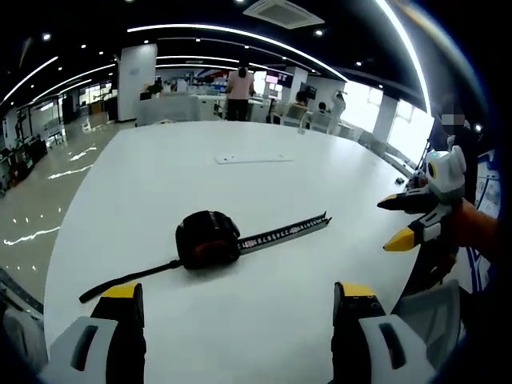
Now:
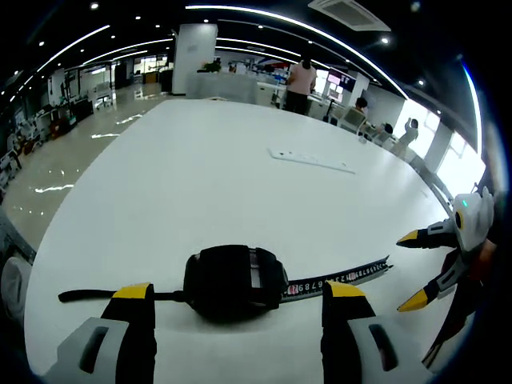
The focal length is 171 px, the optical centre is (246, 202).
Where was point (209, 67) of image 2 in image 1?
[151, 89]
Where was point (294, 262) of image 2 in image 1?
[246, 228]
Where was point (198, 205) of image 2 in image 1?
[170, 206]
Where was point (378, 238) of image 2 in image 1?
[316, 203]
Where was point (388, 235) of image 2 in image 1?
[327, 200]
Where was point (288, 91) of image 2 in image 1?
[228, 99]
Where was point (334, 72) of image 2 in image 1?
[271, 72]
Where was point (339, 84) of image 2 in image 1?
[277, 82]
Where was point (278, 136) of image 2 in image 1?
[221, 145]
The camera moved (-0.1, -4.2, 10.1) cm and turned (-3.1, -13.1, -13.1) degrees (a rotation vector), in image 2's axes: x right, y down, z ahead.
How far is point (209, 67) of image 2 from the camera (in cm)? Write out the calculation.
Same point in image 1: (151, 89)
Lens distortion: too large to triangulate
Depth ≈ 302.1 cm
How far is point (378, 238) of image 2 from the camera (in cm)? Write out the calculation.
Same point in image 1: (316, 203)
Lens distortion: too large to triangulate
Depth ≈ 27.5 cm
